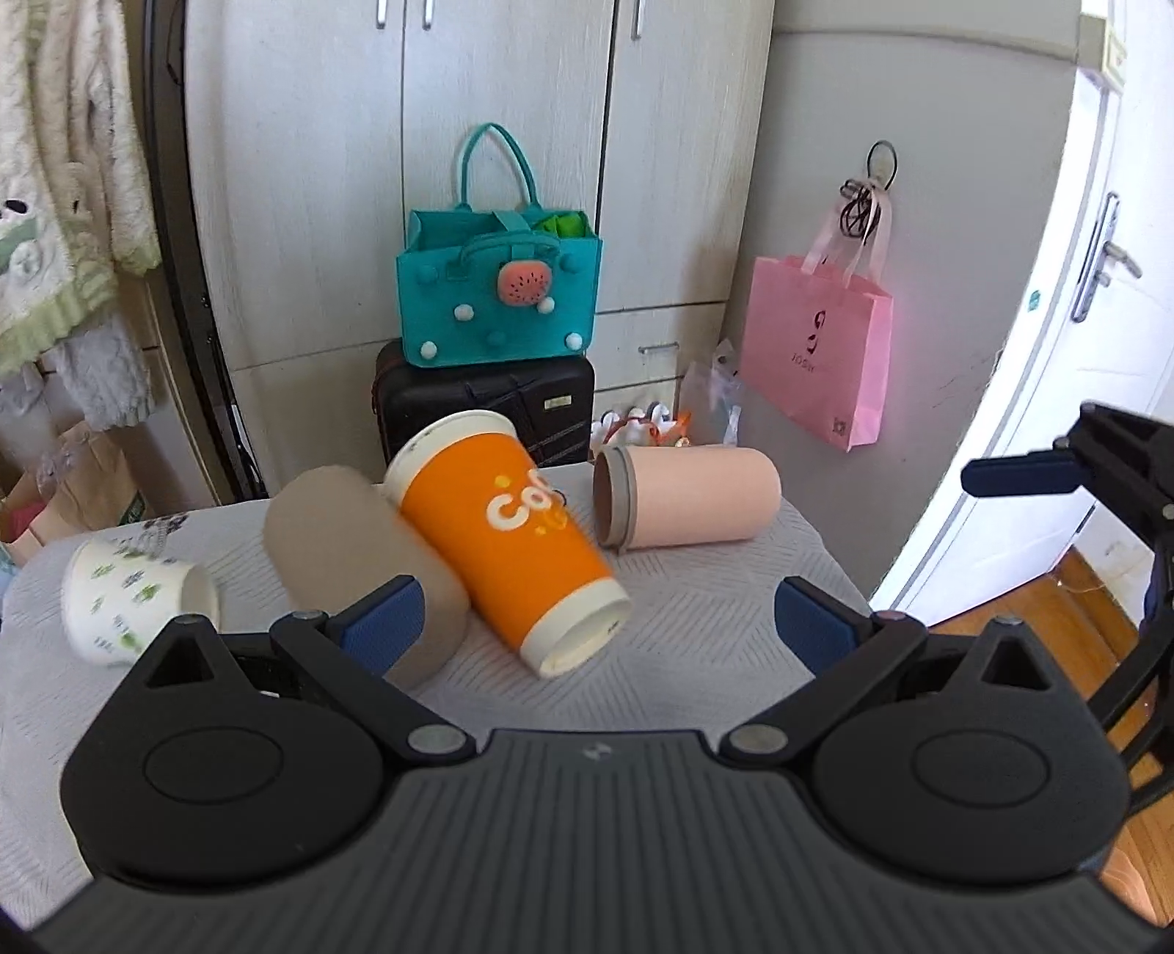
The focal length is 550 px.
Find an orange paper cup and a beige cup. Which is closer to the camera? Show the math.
Orange paper cup: pixel (462, 481), depth ≈ 27.4 cm
Beige cup: pixel (654, 494), depth ≈ 31.1 cm
Depths: 27.4 < 31.1
Closer to the camera: orange paper cup
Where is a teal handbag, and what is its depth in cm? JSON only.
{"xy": [491, 286], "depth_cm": 72.1}
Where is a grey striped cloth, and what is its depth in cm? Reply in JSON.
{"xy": [698, 657], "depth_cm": 28.3}
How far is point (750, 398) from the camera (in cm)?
113.3
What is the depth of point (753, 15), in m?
0.763
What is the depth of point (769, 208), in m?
0.995
